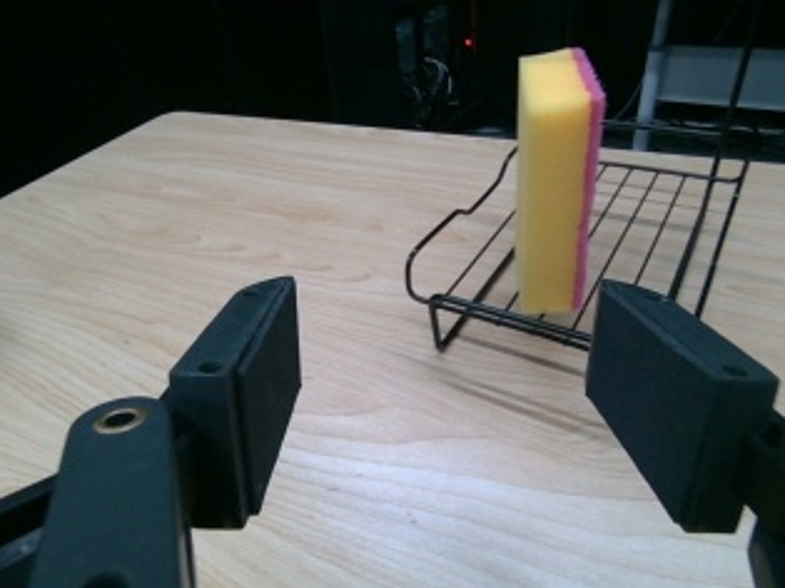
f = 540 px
The object referred to as the sponge at x=561, y=93 is roughly 12.3 cm long.
The estimated width of the sponge at x=561, y=93 is 3.1 cm.
In terms of distance to the camera, between the sponge at x=561, y=93 and the rack at x=664, y=208 the larger belongs to the rack.
